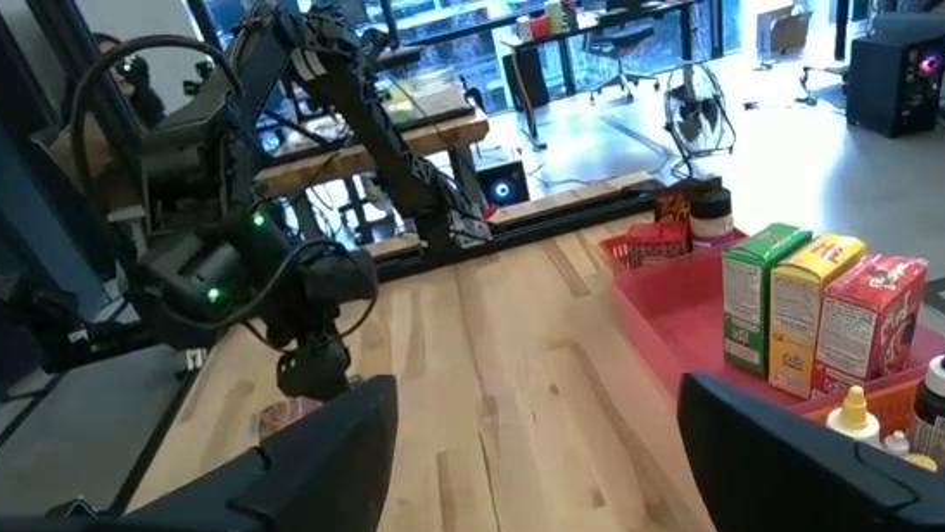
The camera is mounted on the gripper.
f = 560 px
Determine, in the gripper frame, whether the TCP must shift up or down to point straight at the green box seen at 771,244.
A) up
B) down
B)
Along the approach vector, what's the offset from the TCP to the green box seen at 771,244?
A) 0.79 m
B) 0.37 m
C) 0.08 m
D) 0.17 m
B)
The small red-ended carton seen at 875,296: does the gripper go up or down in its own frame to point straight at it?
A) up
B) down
B)
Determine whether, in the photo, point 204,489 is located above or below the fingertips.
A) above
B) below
B)
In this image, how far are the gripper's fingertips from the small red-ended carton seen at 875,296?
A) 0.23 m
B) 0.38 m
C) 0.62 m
B)
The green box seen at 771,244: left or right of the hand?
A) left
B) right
B)
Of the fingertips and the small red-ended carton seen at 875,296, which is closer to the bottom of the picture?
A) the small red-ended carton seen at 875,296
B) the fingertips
B)
